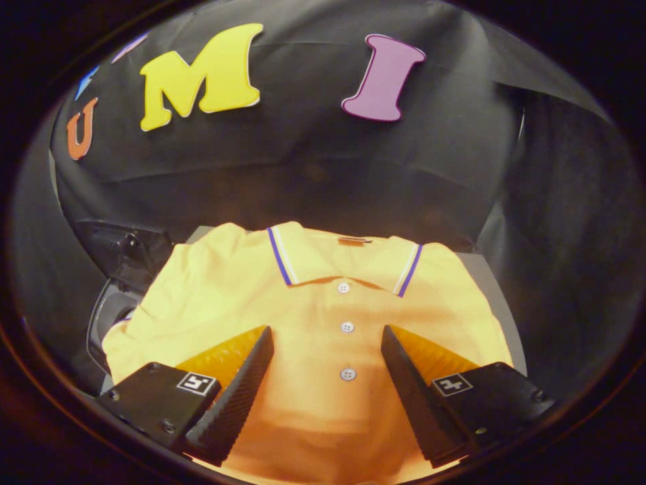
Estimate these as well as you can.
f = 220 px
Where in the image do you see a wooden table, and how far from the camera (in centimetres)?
no wooden table visible
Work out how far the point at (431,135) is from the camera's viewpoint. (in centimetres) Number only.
40.5
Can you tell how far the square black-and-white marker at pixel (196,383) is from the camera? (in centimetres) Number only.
5.6
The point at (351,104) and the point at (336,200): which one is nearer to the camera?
point at (351,104)
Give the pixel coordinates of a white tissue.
not in frame
